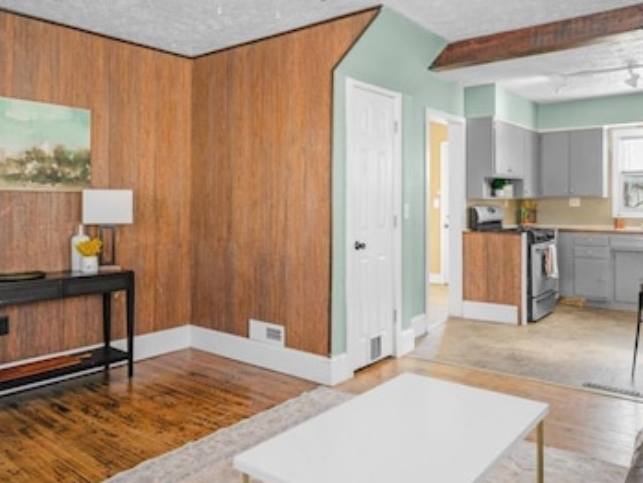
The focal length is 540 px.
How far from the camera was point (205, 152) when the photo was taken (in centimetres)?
461

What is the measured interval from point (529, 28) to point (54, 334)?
426 cm

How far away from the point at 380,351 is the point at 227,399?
4.61ft

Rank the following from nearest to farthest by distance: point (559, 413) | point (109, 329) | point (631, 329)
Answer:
point (559, 413) → point (109, 329) → point (631, 329)

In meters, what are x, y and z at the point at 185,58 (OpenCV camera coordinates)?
(-1.23, -1.64, 4.61)

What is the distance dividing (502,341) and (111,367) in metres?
3.40

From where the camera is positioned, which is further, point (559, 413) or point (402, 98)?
point (402, 98)

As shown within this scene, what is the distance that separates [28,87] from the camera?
3.60 metres

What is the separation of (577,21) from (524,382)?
2628mm

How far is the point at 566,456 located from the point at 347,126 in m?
2.41

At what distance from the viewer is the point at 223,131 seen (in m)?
4.44

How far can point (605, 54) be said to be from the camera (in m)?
4.76

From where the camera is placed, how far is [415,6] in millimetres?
3598

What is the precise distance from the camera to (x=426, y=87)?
5.09 meters

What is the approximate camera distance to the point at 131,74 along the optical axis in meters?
4.22

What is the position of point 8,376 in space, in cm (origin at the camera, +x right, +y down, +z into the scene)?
(-196, 84, 327)

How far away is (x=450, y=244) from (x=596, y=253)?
5.89 feet

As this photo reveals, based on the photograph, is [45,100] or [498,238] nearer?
[45,100]

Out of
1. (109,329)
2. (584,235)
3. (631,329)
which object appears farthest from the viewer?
(584,235)

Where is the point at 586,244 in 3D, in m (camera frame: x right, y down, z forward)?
(3.13, 0.01, 6.67)

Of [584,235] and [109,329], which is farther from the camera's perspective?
[584,235]

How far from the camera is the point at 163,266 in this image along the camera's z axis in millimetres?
4569

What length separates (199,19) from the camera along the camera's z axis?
366 centimetres
